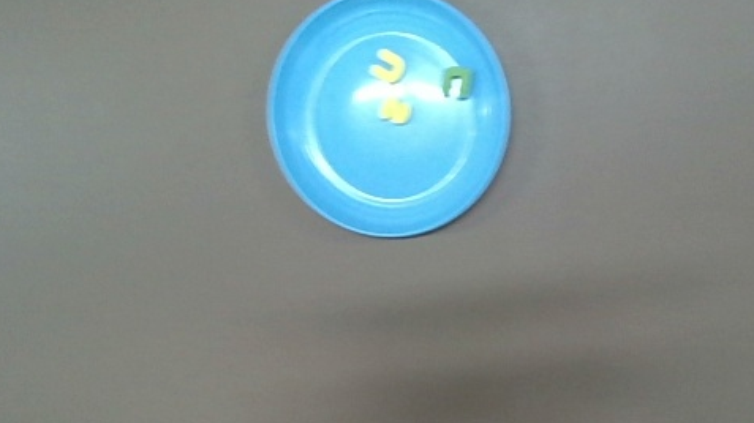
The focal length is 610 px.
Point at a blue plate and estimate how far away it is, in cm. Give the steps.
Position in the image: (353, 180)
Edge pixels: (267, 112), (509, 112)
Size in pixels = 509 − 267 = 242 px
Real size ≈ 19.8 cm
Distance = focal length × real size / size in pixels = 610 × 19.8 / 242 = 49.9 cm
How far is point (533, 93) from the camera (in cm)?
50.6
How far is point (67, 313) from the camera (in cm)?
58.4
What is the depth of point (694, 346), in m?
0.540
